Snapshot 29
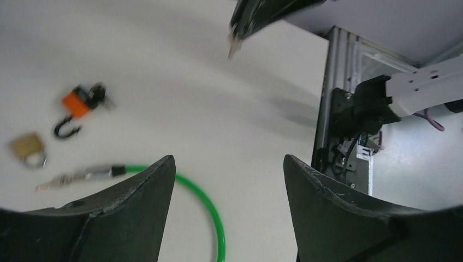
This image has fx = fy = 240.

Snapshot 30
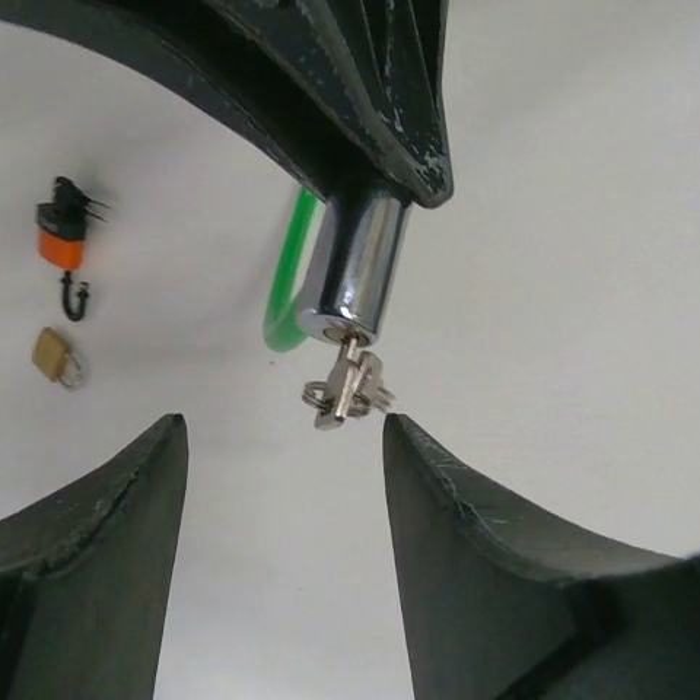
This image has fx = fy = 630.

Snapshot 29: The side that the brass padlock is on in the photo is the left.
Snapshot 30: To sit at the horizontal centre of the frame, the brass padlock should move right.
